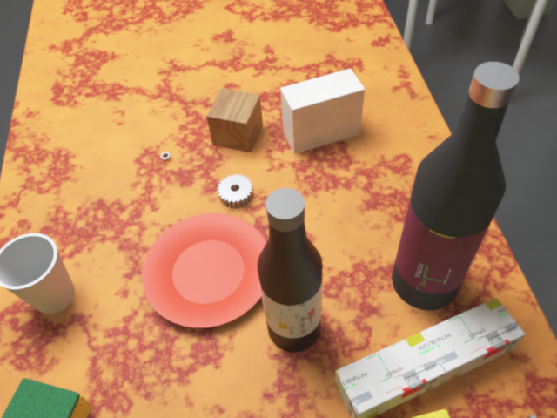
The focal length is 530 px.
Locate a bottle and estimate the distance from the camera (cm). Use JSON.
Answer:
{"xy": [455, 196], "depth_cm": 44.1}

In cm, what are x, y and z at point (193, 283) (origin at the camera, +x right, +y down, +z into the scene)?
(-10.1, 8.9, 62.8)

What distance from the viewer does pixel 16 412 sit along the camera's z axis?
1.683 ft

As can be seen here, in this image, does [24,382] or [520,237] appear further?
[520,237]

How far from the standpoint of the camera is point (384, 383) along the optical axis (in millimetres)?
512

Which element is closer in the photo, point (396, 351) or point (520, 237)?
point (396, 351)

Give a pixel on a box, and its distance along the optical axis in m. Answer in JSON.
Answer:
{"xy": [322, 111], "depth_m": 0.698}

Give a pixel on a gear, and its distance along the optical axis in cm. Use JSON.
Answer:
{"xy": [235, 192], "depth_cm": 69.2}

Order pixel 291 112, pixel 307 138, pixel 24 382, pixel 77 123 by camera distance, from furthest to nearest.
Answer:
pixel 77 123, pixel 307 138, pixel 291 112, pixel 24 382

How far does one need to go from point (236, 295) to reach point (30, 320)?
0.244 metres

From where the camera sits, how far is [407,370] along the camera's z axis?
0.518 m

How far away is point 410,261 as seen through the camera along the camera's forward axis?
1.781ft

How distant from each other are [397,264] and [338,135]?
237 millimetres

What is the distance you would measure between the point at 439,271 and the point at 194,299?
0.907ft

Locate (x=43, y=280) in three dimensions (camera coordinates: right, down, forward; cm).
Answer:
(-24.8, 7.6, 55.7)

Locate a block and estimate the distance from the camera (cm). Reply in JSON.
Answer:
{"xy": [235, 120], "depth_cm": 71.0}

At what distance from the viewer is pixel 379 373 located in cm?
51.8

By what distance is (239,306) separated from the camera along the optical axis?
598 mm

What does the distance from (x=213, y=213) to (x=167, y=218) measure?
66 mm

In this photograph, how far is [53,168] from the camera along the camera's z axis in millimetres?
756

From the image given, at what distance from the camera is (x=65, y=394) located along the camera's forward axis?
1.709ft
